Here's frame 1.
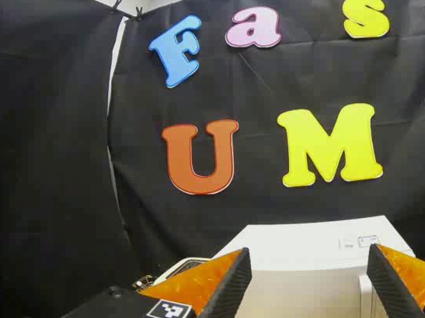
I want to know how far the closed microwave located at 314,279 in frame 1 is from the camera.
37.0 cm
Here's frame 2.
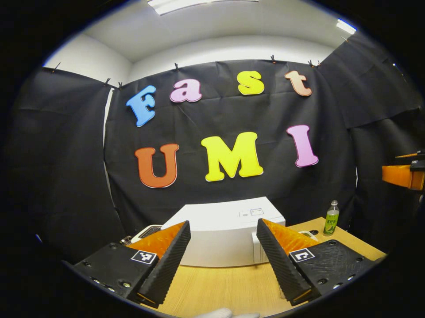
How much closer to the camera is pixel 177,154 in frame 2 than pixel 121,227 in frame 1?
15.9 cm
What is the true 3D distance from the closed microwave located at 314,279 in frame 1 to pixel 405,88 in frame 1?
75.5 cm
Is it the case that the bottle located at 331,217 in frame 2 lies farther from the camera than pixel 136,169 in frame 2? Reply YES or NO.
NO
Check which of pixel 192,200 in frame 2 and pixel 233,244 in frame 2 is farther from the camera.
pixel 192,200 in frame 2
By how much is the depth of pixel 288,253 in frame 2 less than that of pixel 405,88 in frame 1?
55.9 cm
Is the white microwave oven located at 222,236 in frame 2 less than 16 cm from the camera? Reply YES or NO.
NO
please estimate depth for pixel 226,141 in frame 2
81.7 cm
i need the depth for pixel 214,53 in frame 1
88.9 cm
